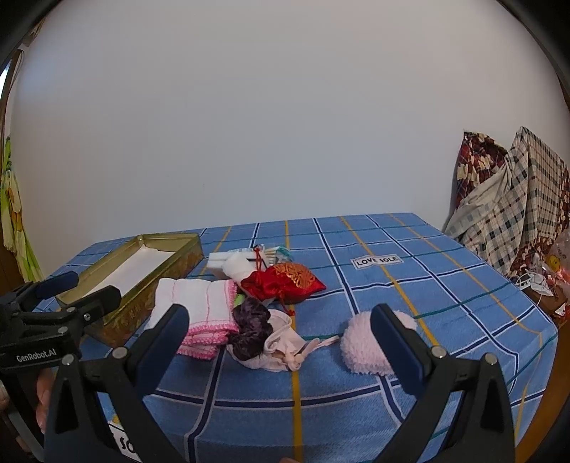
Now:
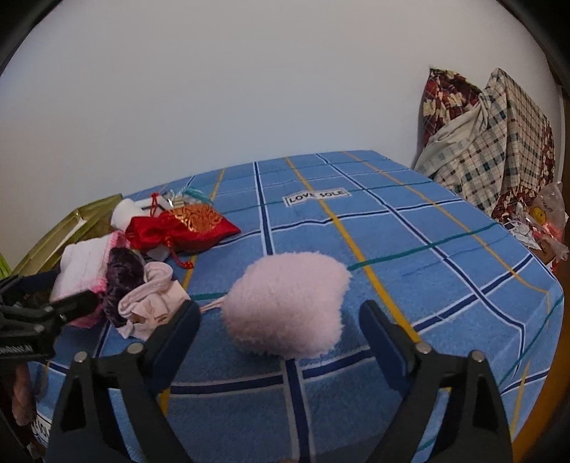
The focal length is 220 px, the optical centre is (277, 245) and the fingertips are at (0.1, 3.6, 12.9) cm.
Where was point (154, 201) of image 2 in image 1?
[258, 255]
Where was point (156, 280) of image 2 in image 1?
[285, 326]
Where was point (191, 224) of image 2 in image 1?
[298, 282]
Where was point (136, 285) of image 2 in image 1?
[272, 329]
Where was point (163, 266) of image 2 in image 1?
[281, 314]
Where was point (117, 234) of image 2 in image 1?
[233, 283]
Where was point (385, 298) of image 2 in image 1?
[432, 339]
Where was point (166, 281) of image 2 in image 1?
[288, 326]
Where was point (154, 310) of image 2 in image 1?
[287, 347]
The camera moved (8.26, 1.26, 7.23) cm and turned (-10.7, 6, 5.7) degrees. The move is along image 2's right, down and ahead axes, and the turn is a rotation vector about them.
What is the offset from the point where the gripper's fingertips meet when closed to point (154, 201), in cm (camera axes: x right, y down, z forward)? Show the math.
Match in image 1: (258, 255)
Lens distortion: too large to triangulate
Depth by eye ≈ 21.2 cm
Right of the camera ≈ -13.5 cm
Down from the camera ≈ -4.9 cm
Offset = (right, down, depth) − fingertips = (-13.5, -4.9, 21.2) − (0.1, 3.6, 12.9) = (-13.6, -8.5, 8.3) cm
Between the fingers? no
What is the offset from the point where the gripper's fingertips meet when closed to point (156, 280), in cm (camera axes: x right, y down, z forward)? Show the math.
Match in image 1: (285, 326)
Lens distortion: too large to triangulate
Depth by eye ≈ 14.7 cm
Right of the camera ≈ -9.1 cm
Down from the camera ≈ 2.7 cm
Offset = (right, down, depth) − fingertips = (-9.1, 2.7, 14.7) − (0.1, 3.6, 12.9) = (-9.2, -0.9, 1.8) cm
Between the fingers? no
